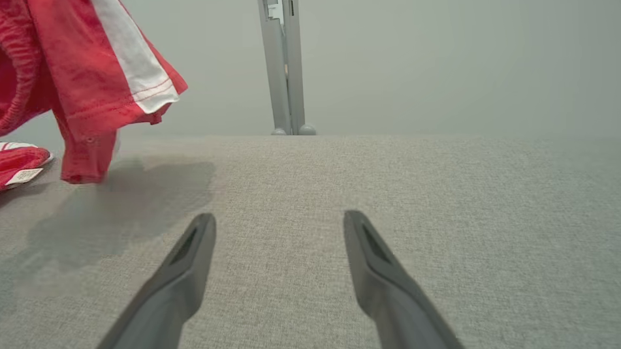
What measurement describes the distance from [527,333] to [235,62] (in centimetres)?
66.3

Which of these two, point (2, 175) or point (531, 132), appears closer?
point (2, 175)

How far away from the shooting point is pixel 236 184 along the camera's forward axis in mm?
307

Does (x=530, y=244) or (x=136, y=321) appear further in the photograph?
(x=530, y=244)

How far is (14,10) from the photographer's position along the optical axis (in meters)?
0.16

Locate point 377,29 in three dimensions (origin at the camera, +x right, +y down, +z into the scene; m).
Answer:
(0.120, -0.268, 0.632)

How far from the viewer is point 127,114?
204 millimetres

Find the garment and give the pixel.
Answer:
(66,60)

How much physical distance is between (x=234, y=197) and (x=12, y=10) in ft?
0.64

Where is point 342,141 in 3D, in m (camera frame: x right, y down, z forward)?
(0.038, -0.039, 0.402)

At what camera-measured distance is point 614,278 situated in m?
0.21

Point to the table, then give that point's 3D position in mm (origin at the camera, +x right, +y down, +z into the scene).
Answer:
(437, 222), at (93, 37, 252)

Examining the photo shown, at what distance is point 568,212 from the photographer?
0.851 ft

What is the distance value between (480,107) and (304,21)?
38.0cm

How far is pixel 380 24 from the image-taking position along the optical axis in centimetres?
62.7

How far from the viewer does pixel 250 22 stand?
0.64 meters

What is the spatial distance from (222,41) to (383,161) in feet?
1.61

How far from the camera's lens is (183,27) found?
66.0 centimetres

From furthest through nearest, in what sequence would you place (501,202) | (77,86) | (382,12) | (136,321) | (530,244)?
(382,12) → (501,202) → (530,244) → (77,86) → (136,321)
